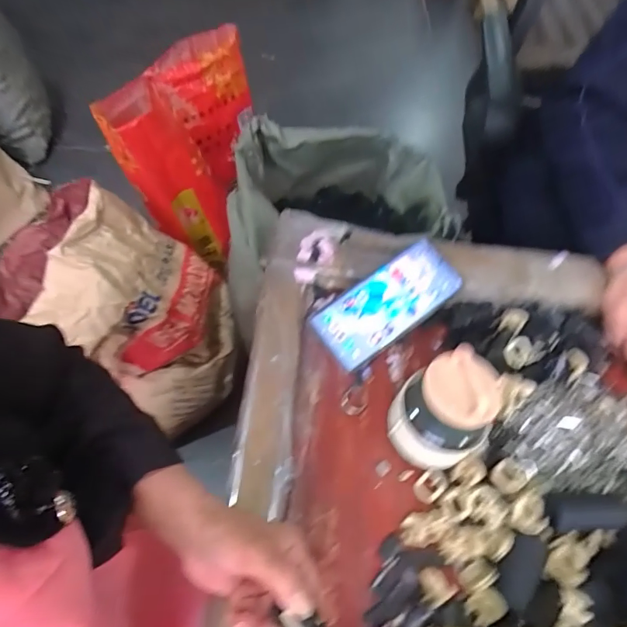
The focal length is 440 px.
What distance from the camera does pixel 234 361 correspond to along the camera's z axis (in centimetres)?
103.5

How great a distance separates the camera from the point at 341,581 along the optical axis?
0.359m

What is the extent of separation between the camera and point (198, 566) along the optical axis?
30.9 cm

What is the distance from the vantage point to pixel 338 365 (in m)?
0.458

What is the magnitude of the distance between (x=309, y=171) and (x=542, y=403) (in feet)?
2.178

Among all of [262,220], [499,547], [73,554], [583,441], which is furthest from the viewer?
[262,220]

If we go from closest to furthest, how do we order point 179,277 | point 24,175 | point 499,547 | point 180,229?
1. point 499,547
2. point 179,277
3. point 180,229
4. point 24,175

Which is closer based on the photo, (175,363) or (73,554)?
(73,554)

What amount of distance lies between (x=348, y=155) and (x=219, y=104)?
0.324 m

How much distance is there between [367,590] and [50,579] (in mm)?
247

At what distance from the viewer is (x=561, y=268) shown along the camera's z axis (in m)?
0.505

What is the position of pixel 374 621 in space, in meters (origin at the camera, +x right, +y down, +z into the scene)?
(0.048, 0.241, 0.342)

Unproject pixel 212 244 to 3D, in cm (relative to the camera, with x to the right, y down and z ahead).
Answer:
(-23.7, -16.1, 102.7)

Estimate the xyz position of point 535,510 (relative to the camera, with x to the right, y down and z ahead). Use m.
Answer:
(0.187, 0.166, 0.370)

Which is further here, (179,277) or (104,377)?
(179,277)

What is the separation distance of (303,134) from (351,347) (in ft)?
1.699

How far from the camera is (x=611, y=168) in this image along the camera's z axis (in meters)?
0.493

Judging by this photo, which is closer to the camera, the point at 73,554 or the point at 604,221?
the point at 73,554

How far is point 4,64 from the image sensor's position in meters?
1.442

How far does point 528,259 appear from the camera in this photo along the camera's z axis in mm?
510

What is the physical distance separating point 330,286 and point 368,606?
1.012 ft

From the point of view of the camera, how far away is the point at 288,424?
41.0 cm

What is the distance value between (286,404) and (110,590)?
0.195m
